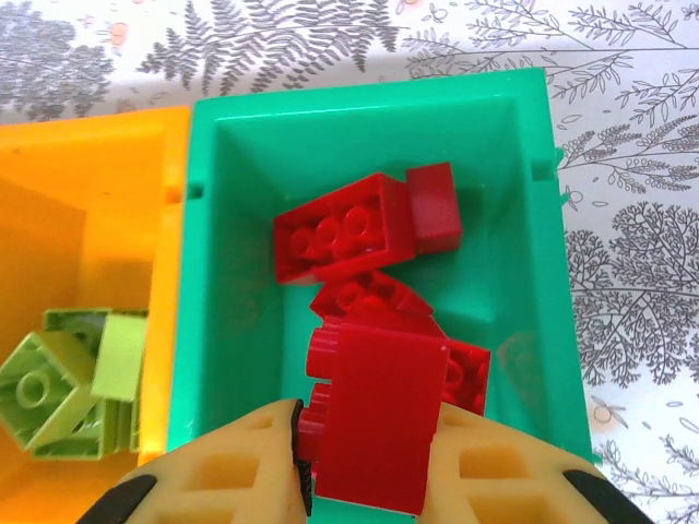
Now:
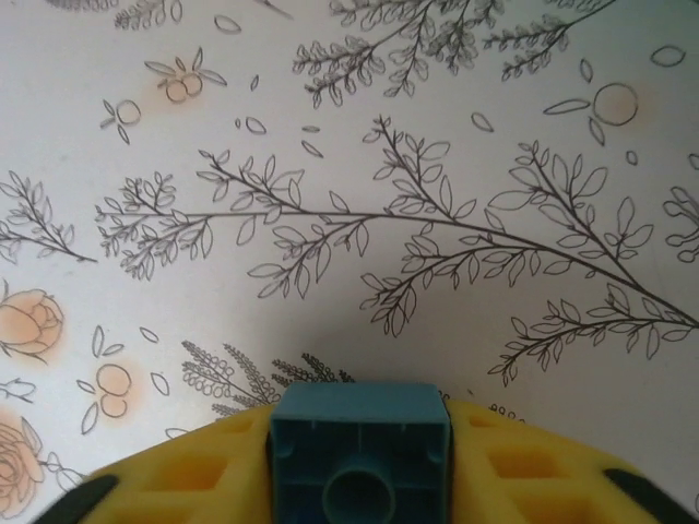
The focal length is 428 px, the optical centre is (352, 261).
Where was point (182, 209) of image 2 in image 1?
out of view
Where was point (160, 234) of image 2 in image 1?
out of view
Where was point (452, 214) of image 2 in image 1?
out of view
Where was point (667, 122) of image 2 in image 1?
out of view
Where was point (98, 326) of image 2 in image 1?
out of view
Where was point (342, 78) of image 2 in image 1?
out of view
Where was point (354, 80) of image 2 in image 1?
out of view
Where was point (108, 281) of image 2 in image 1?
out of view
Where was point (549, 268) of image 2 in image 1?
out of view
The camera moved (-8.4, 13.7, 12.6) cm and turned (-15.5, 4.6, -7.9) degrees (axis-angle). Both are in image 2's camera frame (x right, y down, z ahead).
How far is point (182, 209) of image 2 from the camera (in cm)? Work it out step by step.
Match in image 1: out of view, so can't triangulate
Depth by eye ≈ 9.9 cm
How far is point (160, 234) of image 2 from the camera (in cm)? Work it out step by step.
Match in image 1: out of view, so can't triangulate
Depth by eye ≈ 10.0 cm
